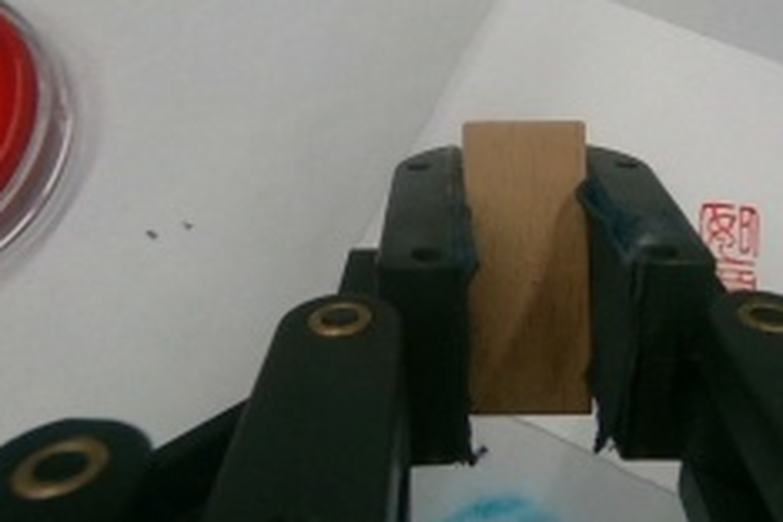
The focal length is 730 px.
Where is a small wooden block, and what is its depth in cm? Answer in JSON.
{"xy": [523, 158], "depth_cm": 10.1}
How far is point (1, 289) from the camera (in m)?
0.17
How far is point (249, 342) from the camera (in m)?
0.17
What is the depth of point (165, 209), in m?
0.18
